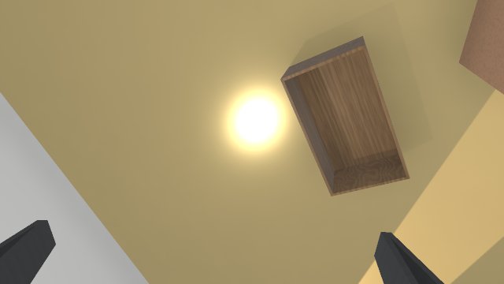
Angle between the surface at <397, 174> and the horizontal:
89°
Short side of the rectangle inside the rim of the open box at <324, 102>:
52 mm
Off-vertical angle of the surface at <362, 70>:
90°
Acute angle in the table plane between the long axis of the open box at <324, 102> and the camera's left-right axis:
64°
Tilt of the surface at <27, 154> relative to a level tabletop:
90°
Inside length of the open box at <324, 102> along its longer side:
93 mm
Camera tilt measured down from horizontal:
60°
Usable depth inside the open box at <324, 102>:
34 mm
